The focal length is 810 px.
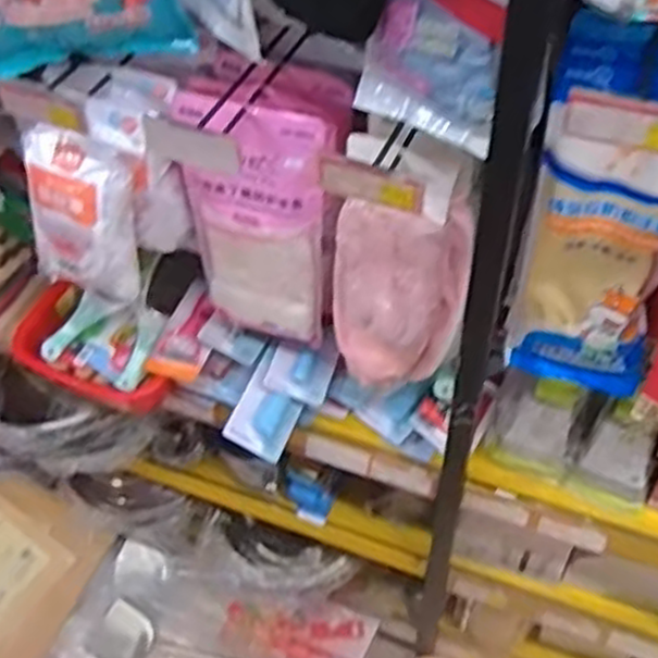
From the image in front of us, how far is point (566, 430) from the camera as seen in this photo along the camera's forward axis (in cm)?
101.9

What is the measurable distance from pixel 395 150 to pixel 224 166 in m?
0.164

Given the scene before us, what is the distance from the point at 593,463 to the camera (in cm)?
101.1

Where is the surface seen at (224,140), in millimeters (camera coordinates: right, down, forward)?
(-95, -175, 740)

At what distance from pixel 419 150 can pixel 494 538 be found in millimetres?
664

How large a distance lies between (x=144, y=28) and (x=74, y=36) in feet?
0.230

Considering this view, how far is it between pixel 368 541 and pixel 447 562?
14.9 cm

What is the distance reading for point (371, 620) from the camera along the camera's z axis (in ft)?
4.898

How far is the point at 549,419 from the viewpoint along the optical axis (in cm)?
99.7

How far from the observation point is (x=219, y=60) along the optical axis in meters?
0.907

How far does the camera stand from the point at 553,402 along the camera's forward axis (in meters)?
0.978

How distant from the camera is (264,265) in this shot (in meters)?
0.960

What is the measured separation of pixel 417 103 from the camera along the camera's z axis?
726mm

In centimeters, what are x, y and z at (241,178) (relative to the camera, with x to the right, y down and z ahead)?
(-9.4, -16.6, 87.8)

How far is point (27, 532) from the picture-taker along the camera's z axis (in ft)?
5.124

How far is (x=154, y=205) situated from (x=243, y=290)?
0.517ft

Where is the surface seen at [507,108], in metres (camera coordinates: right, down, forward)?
(0.139, -0.173, 0.610)
